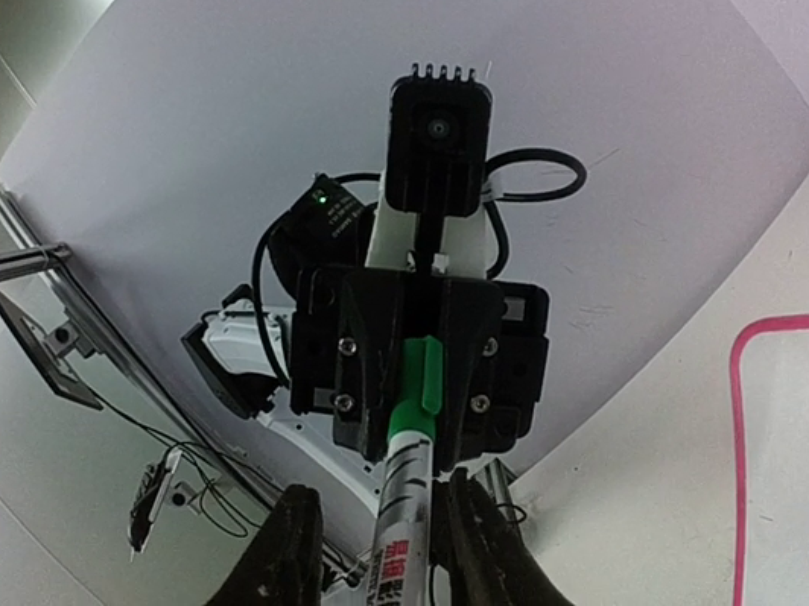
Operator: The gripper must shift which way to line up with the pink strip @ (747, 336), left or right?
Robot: right
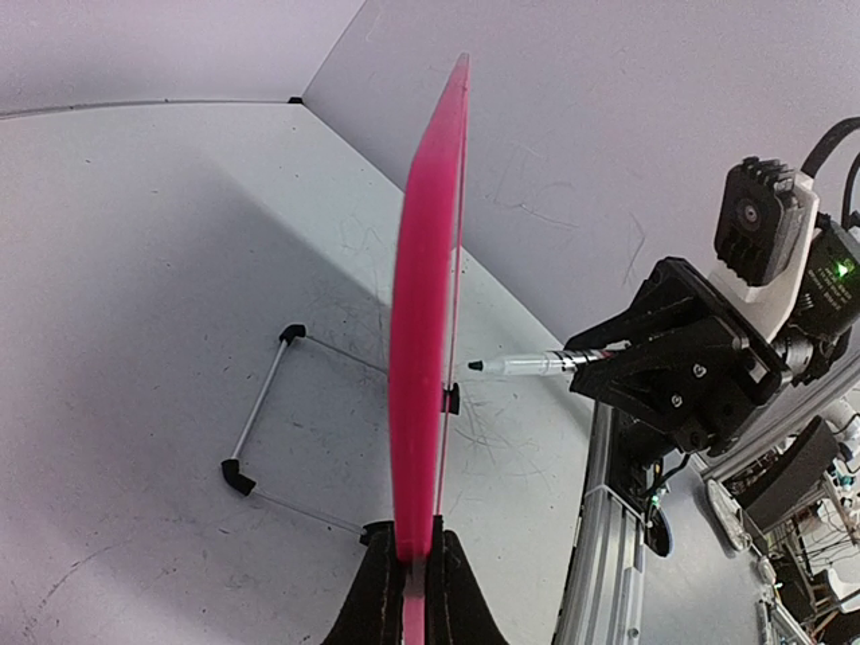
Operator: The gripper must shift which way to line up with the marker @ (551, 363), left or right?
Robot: right
